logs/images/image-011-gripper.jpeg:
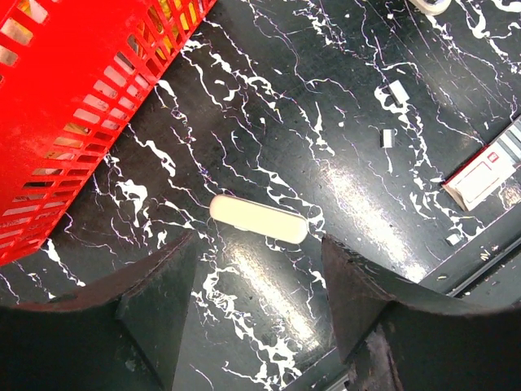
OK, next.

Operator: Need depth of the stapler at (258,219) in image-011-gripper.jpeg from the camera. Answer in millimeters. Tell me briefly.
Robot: Approximately 322 millimetres.
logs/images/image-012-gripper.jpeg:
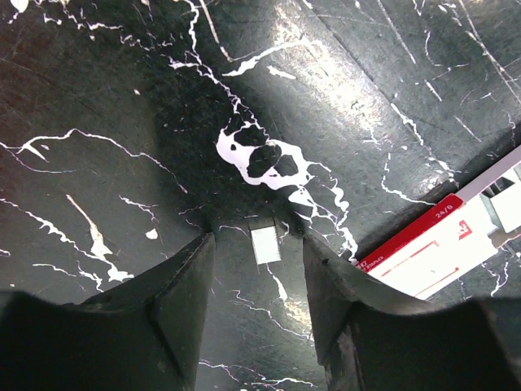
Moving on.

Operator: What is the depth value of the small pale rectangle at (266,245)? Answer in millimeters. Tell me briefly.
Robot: Its depth is about 155 millimetres.
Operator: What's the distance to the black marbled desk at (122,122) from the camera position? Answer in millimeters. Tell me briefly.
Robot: I'd estimate 123 millimetres.
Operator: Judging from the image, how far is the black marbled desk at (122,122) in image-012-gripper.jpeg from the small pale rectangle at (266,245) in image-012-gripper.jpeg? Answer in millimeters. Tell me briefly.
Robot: About 83 millimetres apart.
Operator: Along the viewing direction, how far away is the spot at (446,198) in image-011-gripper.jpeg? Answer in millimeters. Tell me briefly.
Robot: I'd estimate 360 millimetres.
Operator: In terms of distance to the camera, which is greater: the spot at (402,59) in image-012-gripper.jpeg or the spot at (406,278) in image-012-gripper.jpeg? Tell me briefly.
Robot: The spot at (406,278) in image-012-gripper.jpeg is the more distant one.
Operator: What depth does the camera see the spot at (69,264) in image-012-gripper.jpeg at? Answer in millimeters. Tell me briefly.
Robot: I'd estimate 152 millimetres.
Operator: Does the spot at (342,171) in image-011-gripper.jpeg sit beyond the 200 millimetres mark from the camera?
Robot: Yes.
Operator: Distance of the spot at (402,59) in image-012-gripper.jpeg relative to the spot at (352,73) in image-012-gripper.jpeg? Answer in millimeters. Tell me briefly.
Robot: It comes to 20 millimetres.
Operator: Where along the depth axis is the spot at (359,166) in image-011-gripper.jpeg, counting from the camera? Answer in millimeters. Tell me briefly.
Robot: The depth is 365 millimetres.
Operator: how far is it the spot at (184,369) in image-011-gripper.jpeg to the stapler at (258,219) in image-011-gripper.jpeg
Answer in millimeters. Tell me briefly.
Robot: Just about 211 millimetres.
